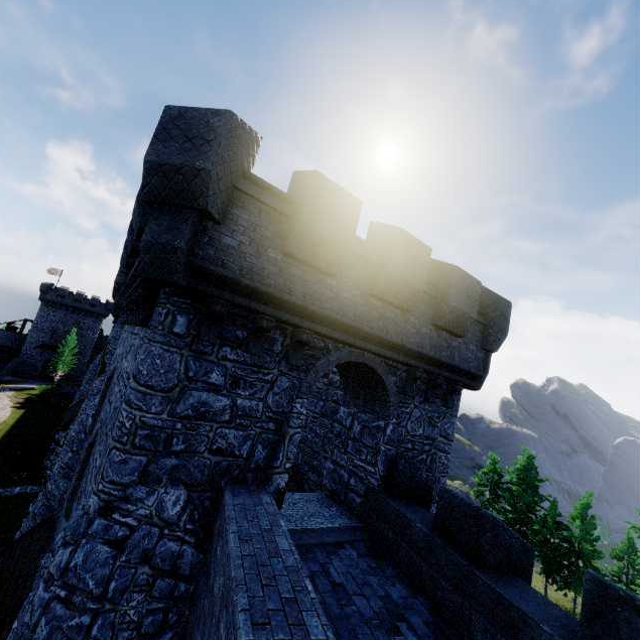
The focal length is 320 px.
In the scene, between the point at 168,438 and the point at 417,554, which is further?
the point at 417,554

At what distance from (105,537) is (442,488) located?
6.30 meters

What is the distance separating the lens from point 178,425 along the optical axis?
6045 mm

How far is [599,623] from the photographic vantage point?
13.2ft

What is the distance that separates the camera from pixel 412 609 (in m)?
5.75

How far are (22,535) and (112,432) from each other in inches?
347

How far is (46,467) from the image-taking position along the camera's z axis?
85.5 feet

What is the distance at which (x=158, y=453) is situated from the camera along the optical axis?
5855 millimetres

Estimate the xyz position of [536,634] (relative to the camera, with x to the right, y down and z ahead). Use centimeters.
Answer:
(296, 429, 441)

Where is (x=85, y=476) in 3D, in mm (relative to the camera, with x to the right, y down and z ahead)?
(-5559, 3699, 7648)

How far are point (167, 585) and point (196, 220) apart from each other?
6277mm

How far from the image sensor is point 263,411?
275 inches

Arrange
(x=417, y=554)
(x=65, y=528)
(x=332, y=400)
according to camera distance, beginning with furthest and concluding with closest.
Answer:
(x=332, y=400) → (x=417, y=554) → (x=65, y=528)

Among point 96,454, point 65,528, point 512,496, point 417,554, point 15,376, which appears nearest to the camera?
point 65,528

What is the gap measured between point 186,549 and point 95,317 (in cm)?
7146

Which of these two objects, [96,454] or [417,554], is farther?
[96,454]

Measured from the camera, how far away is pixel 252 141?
21.1ft

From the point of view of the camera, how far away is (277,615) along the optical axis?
3399 mm

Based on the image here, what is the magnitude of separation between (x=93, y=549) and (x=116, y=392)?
3.49m

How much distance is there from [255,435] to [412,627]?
419 cm

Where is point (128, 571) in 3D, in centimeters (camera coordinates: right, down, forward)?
(-301, 396, 508)

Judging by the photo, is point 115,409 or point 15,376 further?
point 15,376

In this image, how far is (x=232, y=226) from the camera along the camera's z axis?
20.1 ft
